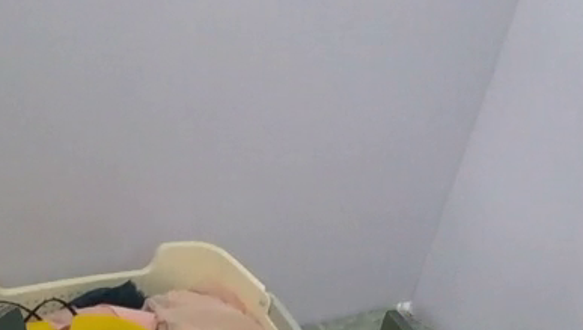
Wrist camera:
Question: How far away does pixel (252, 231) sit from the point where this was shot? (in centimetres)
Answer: 90.6 centimetres from the camera.

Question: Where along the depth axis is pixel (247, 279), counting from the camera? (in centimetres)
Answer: Somewhere near 78.1 centimetres.

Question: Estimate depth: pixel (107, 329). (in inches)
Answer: About 26.5 inches from the camera.

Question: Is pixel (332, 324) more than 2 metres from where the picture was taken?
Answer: No.

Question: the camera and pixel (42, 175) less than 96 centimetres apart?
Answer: Yes.

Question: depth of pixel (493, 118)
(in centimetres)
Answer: 104.1 centimetres.

